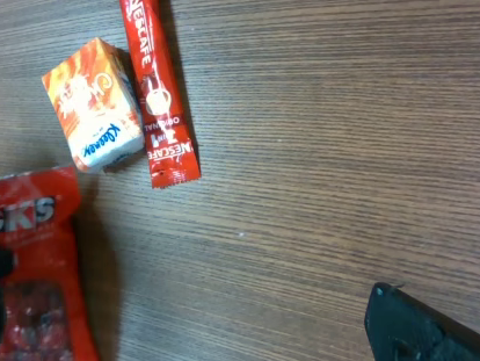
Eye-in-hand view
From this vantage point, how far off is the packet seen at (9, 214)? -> About 249 millimeters.
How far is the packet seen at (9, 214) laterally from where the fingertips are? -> 118 millimeters left.
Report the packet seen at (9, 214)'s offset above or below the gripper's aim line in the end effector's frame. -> 64 millimeters down.
